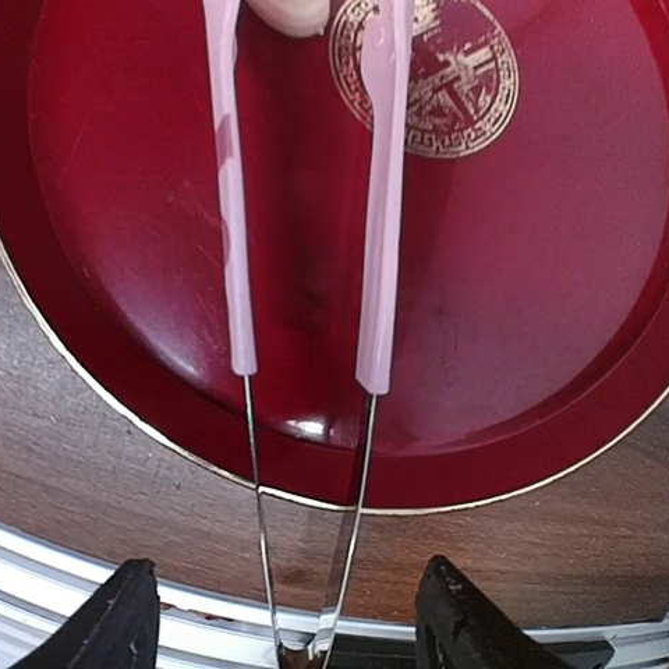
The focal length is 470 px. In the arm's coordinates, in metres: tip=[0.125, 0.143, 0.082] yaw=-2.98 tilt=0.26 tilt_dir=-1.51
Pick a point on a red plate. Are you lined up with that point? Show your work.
Red plate: pixel (558, 286)
Spot straight below the gripper: (281, 484)
Offset right in the image ~ 0.105 m
Offset up in the image ~ 0.058 m
Image right, in the arm's axes = (cos(yaw), sin(yaw)) = (cos(-2.98), sin(-2.98)) = (-0.987, -0.161)
Image up, in the arm's axes = (-sin(yaw), cos(yaw)) = (0.161, -0.987)
Move = offset right * image right + offset up * image up = 0.105 * (-0.987, -0.161) + 0.058 * (0.161, -0.987) = (-0.094, -0.074) m
Goal = tip + move = (0.125, 0.143) + (-0.094, -0.074) = (0.031, 0.069) m
Distance to move = sqrt((-0.094)**2 + (-0.074)**2) = 0.120 m
Lined up (within 0.02 m)? 0.120 >= 0.02, so no
